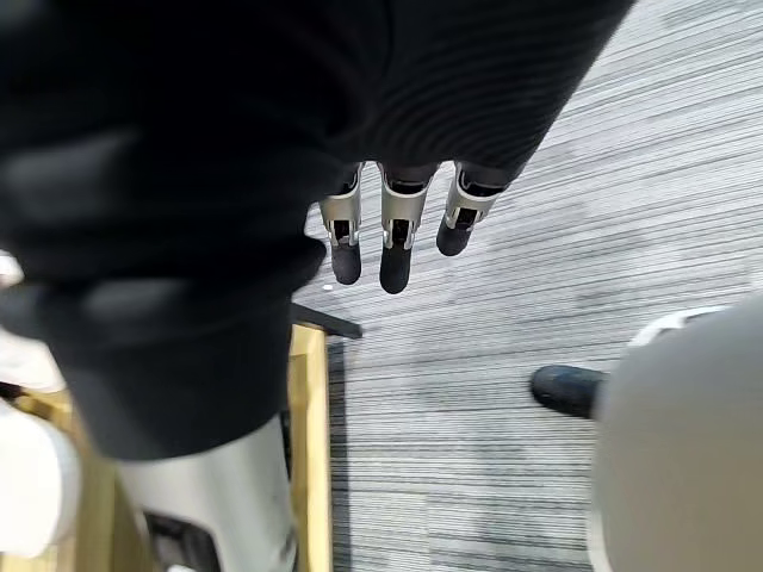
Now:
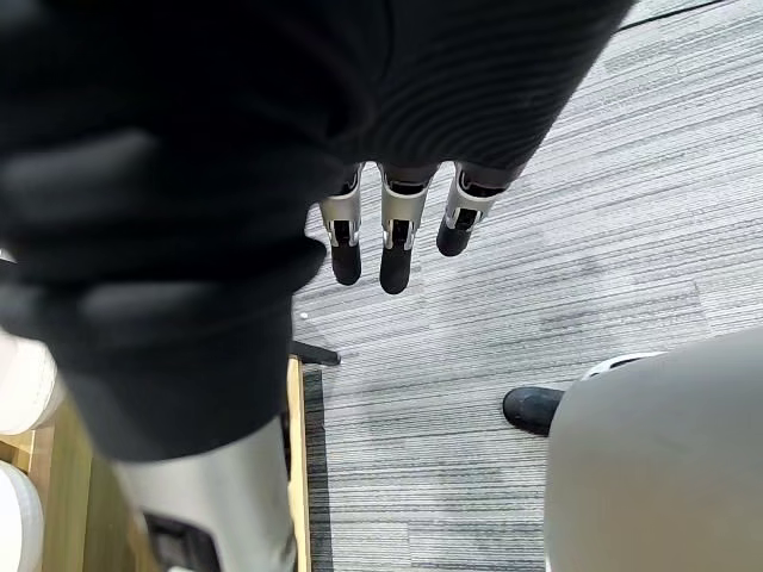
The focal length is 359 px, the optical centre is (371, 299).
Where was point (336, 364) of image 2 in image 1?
[359, 336]
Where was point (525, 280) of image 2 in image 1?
[562, 254]
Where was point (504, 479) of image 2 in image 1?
[527, 457]
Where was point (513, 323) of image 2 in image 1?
[545, 299]
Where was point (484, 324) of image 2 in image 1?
[514, 300]
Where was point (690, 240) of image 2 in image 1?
[745, 214]
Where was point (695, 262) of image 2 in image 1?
[749, 239]
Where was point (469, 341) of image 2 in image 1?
[497, 317]
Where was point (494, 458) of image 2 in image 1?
[517, 435]
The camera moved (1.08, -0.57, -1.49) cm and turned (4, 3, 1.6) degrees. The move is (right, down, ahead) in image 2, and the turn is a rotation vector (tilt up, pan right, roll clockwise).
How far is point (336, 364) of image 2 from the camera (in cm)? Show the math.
In image 1: (359, 336)
Lens distortion: small
With the camera's turn undone = (359, 336) rotated by (-4, -3, -1.6) degrees = (341, 362)
Shift in x = 341 - 336 = 5 px, too small to triangulate
Depth ≈ 69.3 cm
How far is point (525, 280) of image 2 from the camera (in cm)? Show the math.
In image 1: (562, 254)
Lens distortion: small
With the camera's turn undone = (562, 254) rotated by (-4, -3, -1.6) degrees = (536, 275)
Shift in x = 536 - 525 = 11 px
Pixels from centre = 536 - 371 = 165 px
Depth = (focal length × move right - pixels from centre × move ahead) / shift = (359 × 1.08 - 165 × (-1.49)) / 11 = (387.72 - (-245.85)) / 11 = 633.57 / 11 = 57.6 cm
